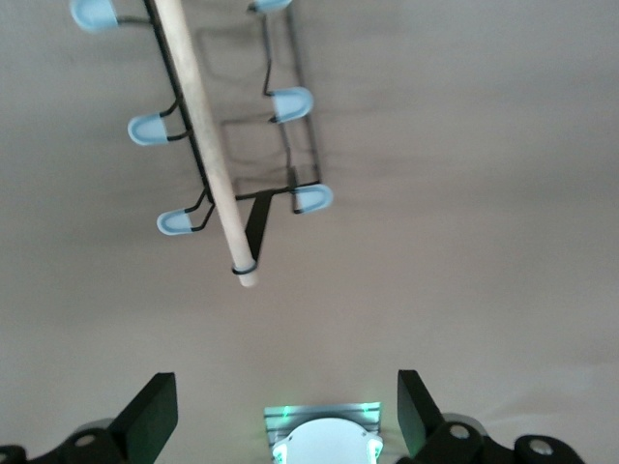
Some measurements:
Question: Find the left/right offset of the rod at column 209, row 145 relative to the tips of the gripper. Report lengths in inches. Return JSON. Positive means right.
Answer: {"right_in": -2.1}

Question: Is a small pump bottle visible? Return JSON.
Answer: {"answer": false}

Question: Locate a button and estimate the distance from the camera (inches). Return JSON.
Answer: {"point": null, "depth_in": null}

